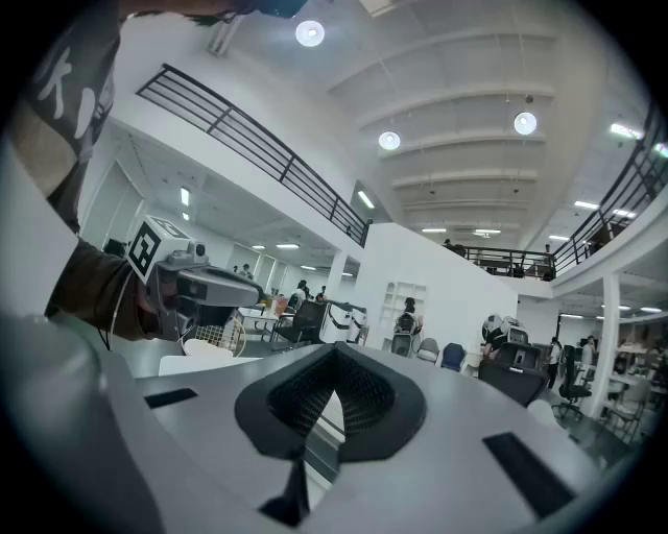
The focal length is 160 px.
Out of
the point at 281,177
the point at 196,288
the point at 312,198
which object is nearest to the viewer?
the point at 196,288

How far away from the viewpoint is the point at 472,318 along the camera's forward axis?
2531 mm

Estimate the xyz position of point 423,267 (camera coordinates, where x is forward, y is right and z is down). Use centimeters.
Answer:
(341.5, 207.8, 2.8)

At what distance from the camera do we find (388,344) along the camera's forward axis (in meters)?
3.18

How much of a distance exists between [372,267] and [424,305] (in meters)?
1.62

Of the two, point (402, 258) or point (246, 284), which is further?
point (402, 258)

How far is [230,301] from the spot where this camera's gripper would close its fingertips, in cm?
13.1

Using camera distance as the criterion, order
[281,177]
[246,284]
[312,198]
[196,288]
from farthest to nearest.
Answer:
[312,198], [281,177], [246,284], [196,288]

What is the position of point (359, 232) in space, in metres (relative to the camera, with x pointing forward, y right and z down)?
(4.587, 0.739, -1.022)

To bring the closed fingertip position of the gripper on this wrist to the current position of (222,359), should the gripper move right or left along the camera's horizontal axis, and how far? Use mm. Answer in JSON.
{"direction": "left", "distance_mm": 543}

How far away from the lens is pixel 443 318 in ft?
9.37

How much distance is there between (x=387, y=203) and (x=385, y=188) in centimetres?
57.5

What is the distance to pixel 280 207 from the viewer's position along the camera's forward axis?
8.359 feet

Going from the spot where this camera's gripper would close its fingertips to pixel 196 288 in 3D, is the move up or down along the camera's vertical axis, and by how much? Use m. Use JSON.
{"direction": "up", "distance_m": 0.027}

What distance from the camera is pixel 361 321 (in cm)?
354.2

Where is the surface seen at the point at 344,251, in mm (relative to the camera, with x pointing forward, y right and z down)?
(4063, 266, -377)

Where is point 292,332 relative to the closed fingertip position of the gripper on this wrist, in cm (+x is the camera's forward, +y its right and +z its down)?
(253.9, -74.3, 112.6)

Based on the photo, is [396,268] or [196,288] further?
[396,268]

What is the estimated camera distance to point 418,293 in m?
3.29

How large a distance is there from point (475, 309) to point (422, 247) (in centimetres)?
184.6

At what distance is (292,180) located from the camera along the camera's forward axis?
2.73 m

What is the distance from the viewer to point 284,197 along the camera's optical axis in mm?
2573

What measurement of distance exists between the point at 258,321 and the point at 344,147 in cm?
476.3

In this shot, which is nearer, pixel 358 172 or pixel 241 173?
pixel 241 173

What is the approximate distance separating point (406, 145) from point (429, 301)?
430.4 cm

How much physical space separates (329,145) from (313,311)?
4.00 metres

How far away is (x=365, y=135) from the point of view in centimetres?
380.9
